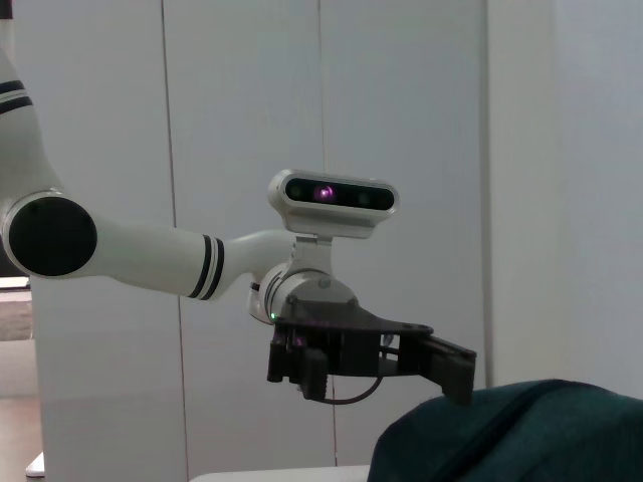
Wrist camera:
1. Need the farther of the surface at (549, 231) and the surface at (151, 340) from the camera.
the surface at (151, 340)
2. What distance is the surface at (279, 89) from the camera at? Answer in centimeters.
121 centimeters
3. I'd like to know the distance between the surface at (94, 170) and the surface at (13, 316). Answer in centimeters.
238 centimeters
4. At what distance from the camera does the surface at (13, 316) appear? Answer in centimeters.
321 centimeters
5. Guess how far the surface at (252, 398) is from the lens. Answer in centimeters.
133 centimeters
